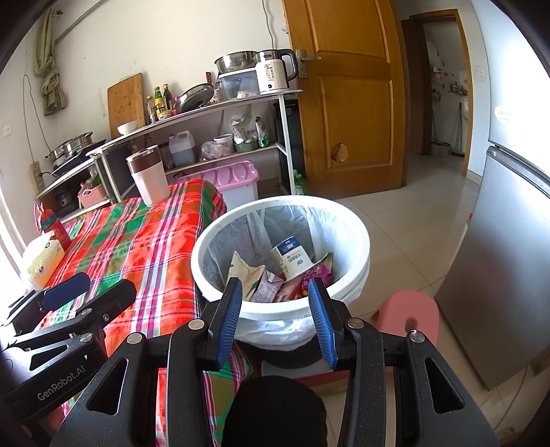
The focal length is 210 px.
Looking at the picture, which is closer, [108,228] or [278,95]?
[108,228]

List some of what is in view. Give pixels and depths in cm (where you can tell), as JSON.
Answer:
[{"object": "cream carton", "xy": [246, 272], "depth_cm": 33.7}, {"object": "grey fridge", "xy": [505, 275]}, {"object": "pink stool", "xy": [409, 313], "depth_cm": 46.6}]

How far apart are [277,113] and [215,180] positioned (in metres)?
0.587

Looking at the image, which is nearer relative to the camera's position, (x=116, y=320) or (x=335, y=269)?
(x=116, y=320)

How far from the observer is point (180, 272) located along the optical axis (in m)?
0.248

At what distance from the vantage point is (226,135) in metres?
1.248

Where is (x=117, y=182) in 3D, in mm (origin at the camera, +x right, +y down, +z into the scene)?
(-884, -277, 939)

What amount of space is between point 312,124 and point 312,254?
3.104 ft

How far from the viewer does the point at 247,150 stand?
1.217 metres

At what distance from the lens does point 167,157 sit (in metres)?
1.174

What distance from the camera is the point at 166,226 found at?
1.164 feet

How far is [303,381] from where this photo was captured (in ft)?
1.118

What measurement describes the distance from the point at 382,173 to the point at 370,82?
2.081ft

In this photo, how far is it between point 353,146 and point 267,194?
2.217 feet

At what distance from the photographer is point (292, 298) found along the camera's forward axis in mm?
313

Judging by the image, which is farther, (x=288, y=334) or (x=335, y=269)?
(x=335, y=269)

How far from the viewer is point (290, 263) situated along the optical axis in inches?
12.96

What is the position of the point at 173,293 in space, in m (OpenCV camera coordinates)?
(-0.116, 0.072, 0.220)
